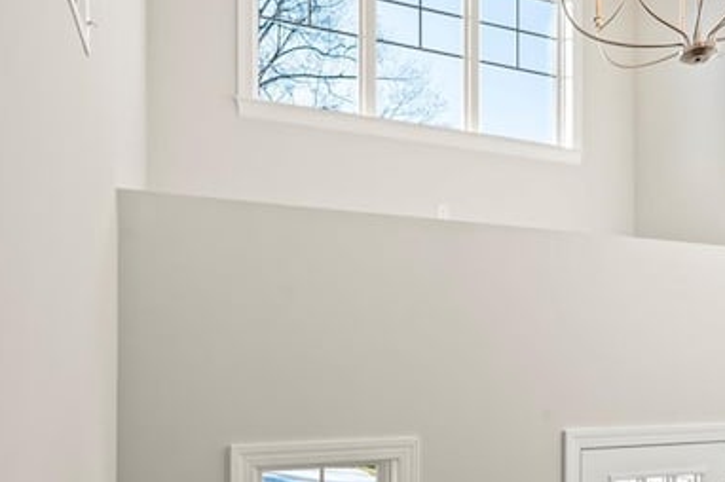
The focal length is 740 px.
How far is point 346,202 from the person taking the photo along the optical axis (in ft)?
13.9

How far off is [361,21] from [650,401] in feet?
8.67

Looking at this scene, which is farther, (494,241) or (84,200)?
(494,241)

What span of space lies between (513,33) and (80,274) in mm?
3957

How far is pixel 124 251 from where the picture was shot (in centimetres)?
257

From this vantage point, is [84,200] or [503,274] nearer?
[84,200]

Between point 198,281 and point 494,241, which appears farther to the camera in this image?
point 494,241

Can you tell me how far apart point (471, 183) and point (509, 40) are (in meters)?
1.03

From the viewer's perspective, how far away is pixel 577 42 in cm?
497

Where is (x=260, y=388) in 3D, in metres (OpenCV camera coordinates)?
(-0.37, 0.54, 2.68)

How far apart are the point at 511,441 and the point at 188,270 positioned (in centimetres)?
151

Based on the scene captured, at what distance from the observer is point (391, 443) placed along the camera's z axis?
284 cm

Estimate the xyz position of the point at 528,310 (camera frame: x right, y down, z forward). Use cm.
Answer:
(72, 30, 318)

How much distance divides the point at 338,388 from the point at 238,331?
0.44 meters

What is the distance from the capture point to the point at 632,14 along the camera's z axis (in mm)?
5210

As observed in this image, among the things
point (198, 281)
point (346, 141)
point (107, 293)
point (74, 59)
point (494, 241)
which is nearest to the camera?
point (74, 59)

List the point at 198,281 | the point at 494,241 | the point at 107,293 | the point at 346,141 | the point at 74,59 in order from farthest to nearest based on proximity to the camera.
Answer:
the point at 346,141, the point at 494,241, the point at 198,281, the point at 107,293, the point at 74,59

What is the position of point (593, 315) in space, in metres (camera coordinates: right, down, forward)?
(1.04, 0.34, 3.31)

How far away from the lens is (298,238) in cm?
281

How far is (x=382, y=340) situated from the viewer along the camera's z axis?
289cm

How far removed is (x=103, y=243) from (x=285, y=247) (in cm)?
84

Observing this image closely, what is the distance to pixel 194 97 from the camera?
3959 millimetres

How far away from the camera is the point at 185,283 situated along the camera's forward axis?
2634mm
